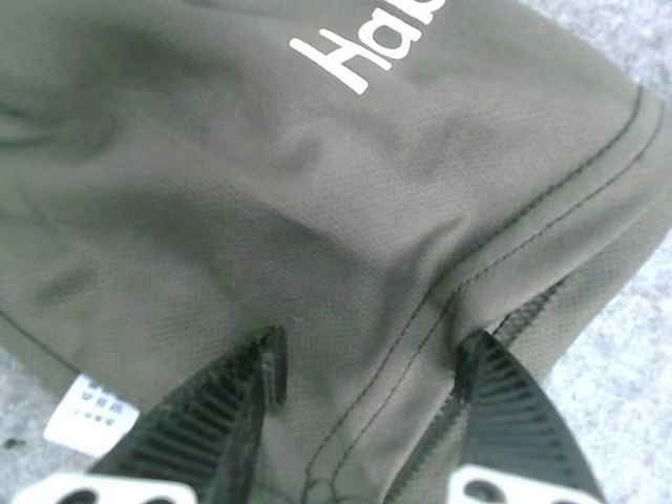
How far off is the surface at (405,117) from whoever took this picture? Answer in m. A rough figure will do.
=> ~0.14 m
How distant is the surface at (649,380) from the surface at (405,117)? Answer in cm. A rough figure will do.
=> ~10 cm
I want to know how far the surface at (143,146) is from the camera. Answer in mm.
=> ~135 mm
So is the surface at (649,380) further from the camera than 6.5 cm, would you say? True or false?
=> true
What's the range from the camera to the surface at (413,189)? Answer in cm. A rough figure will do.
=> ~14 cm
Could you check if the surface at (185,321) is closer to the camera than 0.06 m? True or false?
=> false
